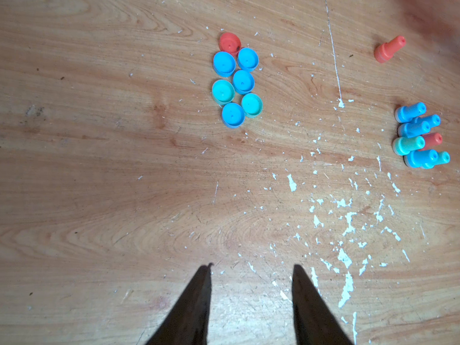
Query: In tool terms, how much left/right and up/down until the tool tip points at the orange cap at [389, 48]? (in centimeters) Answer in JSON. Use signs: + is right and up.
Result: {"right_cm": 22.1, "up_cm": 9.1}
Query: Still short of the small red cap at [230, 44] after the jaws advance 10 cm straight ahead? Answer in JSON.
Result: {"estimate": true}
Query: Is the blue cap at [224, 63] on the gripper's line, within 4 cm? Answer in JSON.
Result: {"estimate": false}
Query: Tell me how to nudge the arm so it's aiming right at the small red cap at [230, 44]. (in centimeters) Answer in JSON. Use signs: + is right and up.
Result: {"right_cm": -2.2, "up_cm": 9.4}
